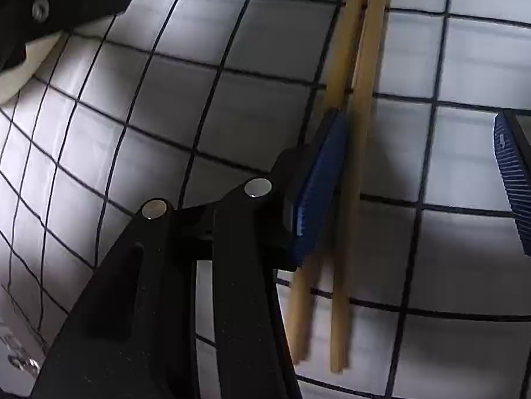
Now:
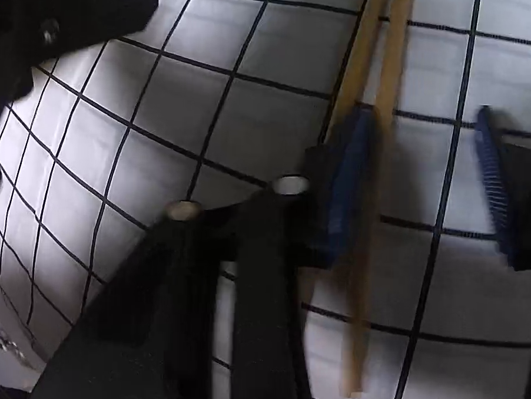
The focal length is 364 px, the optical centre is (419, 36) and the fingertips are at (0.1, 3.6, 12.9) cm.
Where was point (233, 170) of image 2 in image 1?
[225, 159]
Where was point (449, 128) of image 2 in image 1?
[426, 107]
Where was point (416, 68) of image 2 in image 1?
[394, 51]
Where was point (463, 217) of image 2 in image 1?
[444, 192]
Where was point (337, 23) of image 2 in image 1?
[317, 13]
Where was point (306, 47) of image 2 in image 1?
[289, 38]
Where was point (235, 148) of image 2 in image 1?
[226, 139]
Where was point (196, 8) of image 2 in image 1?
[183, 9]
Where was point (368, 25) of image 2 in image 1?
[349, 14]
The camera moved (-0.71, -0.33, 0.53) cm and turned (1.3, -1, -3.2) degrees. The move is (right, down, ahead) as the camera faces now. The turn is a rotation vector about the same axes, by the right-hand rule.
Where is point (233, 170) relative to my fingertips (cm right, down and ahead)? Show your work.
Match in image 1: (225, 159)
Lens distortion: too large to triangulate
Depth ≈ 11.8 cm
Right of the camera ≈ -7.1 cm
Down from the camera ≈ 5.1 cm
From the fingertips = (right, down, depth) − fingertips = (-7.1, 5.1, 11.8) − (0.1, 3.6, 12.9) = (-7.2, 1.5, -1.1) cm
Would the fingertips close on that exact spot? no
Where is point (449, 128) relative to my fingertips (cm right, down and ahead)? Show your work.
Match in image 1: (426, 107)
Lens distortion: small
Corrected for the turn = (426, 107) rotated by (-1.3, 1, 3.2) degrees = (428, 116)
Shift in x = 428 − 449 = -21 px
Pixels from centre = 428 − 419 = 9 px
Depth = (focal length × move right − pixels from centre × move ahead) / shift = (364 × (-0.71) − 9 × 0.53) / (-21) = (-258.44 − 4.77) / (-21) = -263.21 / (-21) = 12.5 cm
Right of the camera = (x − centre x) × depth / focal length = (449 − 419) × 12.5 / 364 = 1.0 cm
Down from the camera = (y − centre y) × depth / focal length = (128 − 36) × 12.5 / 364 = 3.2 cm
From the fingertips = (right, down, depth) − fingertips = (1.0, 3.2, 12.5) − (0.1, 3.6, 12.9) = (0.9, -0.4, -0.4) cm
Would the fingertips close on that exact spot? yes
